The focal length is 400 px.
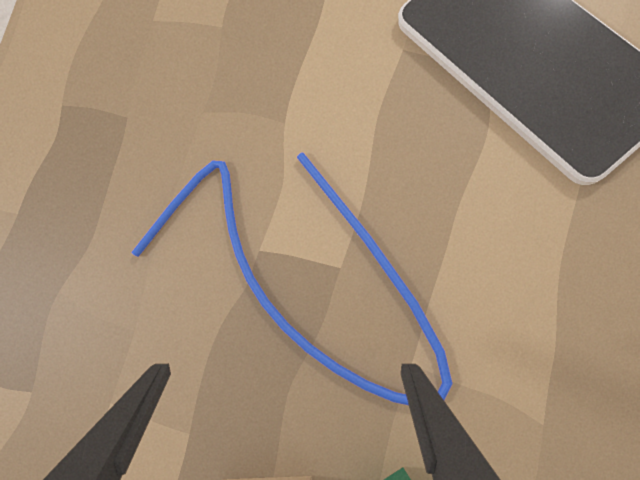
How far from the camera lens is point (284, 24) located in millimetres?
255

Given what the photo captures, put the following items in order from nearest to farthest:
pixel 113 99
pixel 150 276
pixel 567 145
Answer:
pixel 567 145
pixel 150 276
pixel 113 99

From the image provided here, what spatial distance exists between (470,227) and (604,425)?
11.3 cm

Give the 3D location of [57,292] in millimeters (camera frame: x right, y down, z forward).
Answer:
(-169, 34, 257)

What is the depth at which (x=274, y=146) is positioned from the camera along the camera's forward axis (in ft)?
0.800

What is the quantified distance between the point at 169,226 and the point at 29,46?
0.599ft

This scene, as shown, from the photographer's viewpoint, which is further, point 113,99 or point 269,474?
point 113,99

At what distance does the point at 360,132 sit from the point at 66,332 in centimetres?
22.0

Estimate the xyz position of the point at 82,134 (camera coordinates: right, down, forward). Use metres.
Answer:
(-0.161, -0.072, 0.271)

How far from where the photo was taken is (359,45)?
0.243m

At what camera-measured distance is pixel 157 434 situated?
23.1cm

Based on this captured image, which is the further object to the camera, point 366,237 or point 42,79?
point 42,79

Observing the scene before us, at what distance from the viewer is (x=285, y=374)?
0.222 metres

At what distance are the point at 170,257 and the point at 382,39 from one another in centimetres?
18.5

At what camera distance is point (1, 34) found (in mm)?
1535

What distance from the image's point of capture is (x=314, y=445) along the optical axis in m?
0.214

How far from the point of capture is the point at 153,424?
232mm
